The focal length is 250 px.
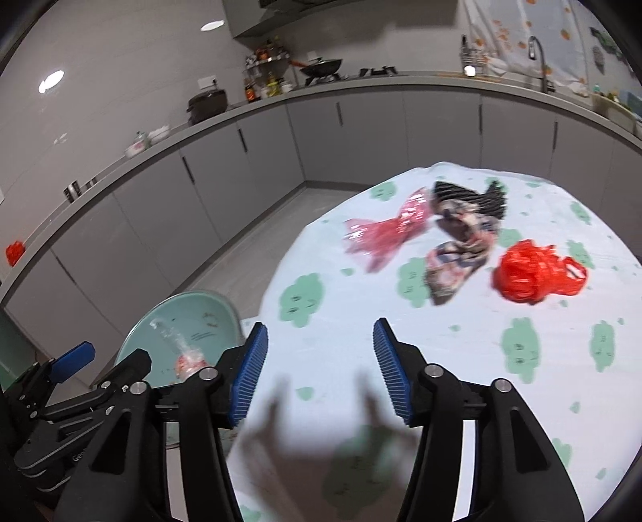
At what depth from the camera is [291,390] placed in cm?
17.4

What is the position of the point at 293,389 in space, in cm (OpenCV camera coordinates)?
(-1.9, 9.7, 17.5)

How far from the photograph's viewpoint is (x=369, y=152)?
1408 millimetres

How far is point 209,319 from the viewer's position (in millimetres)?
343

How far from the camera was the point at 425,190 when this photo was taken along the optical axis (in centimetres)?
28.6

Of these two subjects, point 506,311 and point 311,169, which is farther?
point 311,169

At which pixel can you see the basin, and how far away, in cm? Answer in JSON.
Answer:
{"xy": [192, 317], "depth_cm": 33.9}

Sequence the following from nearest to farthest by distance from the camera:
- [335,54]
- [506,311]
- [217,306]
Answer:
[506,311] < [217,306] < [335,54]

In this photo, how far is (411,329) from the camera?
0.20m

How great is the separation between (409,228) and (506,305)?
0.465ft

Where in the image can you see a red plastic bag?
(533, 276)

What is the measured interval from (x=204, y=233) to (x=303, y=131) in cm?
95.8

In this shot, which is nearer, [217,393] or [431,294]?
[217,393]

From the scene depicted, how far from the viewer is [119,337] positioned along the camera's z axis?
0.92m

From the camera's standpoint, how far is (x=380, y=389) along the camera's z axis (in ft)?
0.54

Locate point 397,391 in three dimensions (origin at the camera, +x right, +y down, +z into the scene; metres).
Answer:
(0.028, 0.045, 0.076)

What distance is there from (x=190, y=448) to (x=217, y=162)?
1.40 m

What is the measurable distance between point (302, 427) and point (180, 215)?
123.1cm

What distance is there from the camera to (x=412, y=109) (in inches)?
42.11

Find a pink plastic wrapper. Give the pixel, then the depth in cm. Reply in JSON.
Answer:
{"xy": [387, 233], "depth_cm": 26.8}

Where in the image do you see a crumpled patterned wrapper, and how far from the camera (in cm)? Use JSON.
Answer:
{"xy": [461, 245], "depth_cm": 25.1}
